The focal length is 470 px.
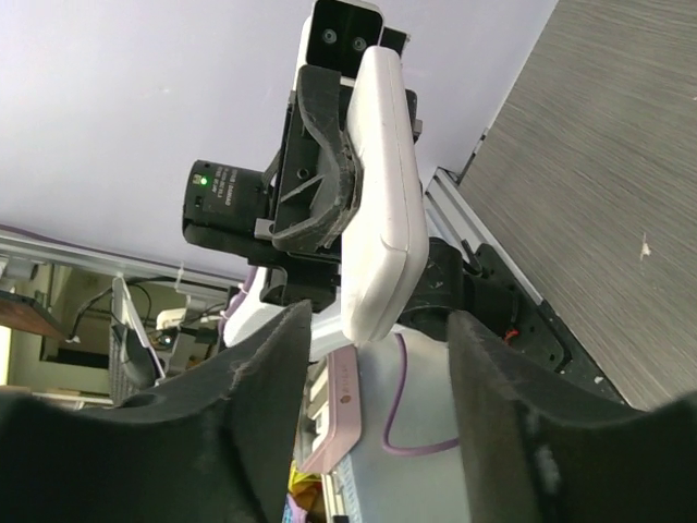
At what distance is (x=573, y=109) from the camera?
1.595ft

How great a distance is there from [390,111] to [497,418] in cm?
13.0

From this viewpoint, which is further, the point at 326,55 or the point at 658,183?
the point at 658,183

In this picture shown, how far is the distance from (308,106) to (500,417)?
195mm

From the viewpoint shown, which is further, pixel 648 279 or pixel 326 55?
pixel 648 279

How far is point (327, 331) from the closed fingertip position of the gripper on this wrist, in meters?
0.373

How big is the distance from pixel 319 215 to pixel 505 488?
140 mm

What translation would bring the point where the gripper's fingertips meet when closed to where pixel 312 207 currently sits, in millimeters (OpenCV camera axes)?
(-26, -43, 76)

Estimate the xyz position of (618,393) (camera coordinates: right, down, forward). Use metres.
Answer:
(0.218, 0.107, 0.362)

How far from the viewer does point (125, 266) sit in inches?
28.90

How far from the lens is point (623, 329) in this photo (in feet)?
1.218

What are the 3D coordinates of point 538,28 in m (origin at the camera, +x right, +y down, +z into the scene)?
(0.242, -0.296, 0.579)

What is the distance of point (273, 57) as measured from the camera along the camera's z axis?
0.622 metres

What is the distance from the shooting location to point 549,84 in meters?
0.533

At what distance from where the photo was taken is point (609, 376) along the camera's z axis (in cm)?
37.3

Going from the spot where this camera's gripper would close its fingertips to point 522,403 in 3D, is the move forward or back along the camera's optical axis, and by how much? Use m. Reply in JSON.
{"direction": "back", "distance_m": 0.078}

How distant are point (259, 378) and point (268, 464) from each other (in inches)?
0.79

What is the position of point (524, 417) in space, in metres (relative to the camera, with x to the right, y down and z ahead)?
(0.025, 0.022, 0.065)

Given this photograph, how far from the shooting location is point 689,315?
0.321 metres

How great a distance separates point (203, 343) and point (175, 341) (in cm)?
4.7

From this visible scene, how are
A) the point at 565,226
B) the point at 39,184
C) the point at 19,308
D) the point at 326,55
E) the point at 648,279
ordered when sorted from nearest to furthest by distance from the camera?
1. the point at 326,55
2. the point at 648,279
3. the point at 565,226
4. the point at 19,308
5. the point at 39,184

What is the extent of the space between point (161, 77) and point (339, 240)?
503 mm

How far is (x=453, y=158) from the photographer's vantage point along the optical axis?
739 mm

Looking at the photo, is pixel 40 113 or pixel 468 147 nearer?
pixel 40 113

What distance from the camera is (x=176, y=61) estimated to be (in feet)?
2.006

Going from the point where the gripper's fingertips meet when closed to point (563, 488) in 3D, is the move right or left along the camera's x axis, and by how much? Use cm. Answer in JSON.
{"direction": "right", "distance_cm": 1.7}

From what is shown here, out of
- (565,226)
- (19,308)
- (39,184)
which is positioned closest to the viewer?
(565,226)
